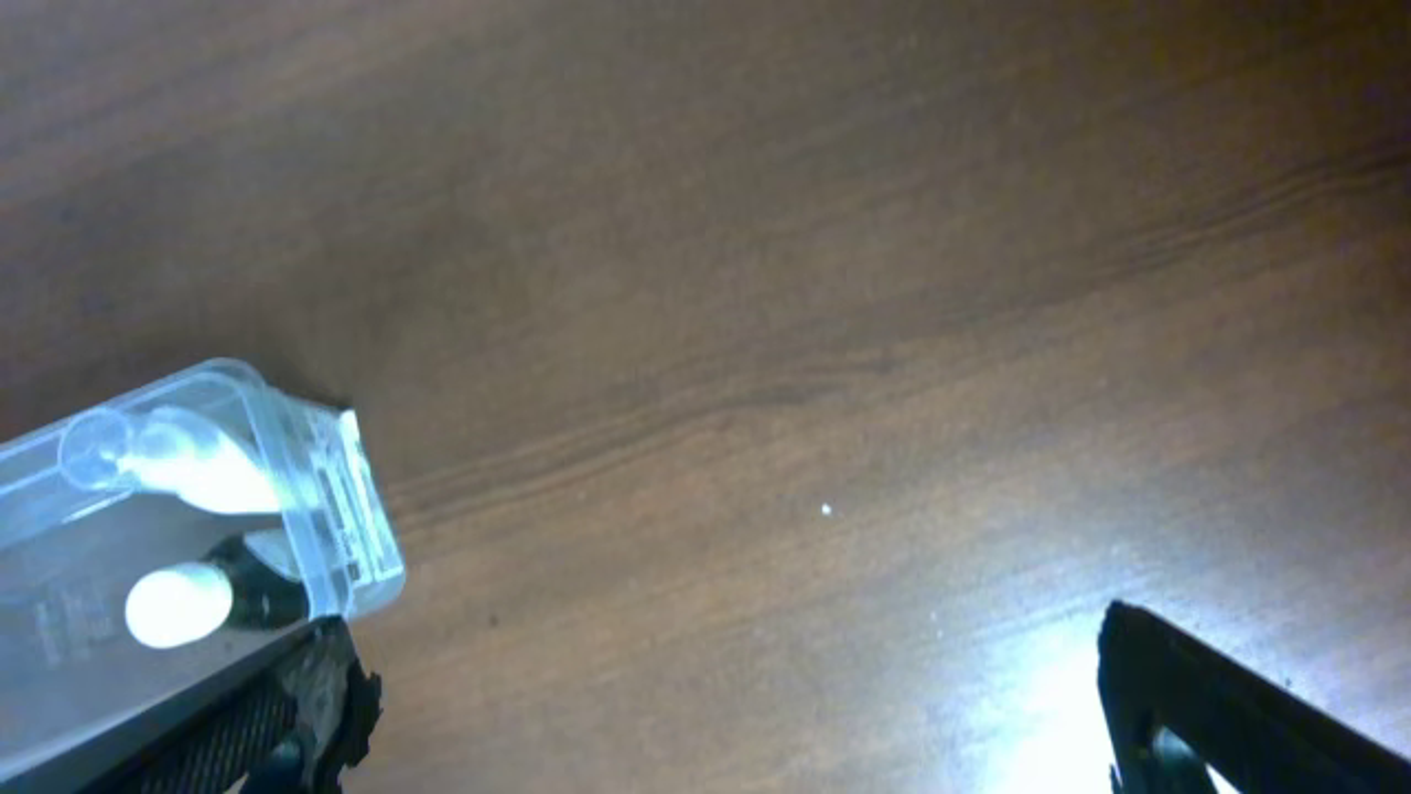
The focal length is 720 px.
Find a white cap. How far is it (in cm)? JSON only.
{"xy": [184, 596], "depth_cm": 28.7}
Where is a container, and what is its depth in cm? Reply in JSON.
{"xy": [203, 459], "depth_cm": 30.8}
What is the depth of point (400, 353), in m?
0.41
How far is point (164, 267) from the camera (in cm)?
42.0
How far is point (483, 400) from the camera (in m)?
0.40
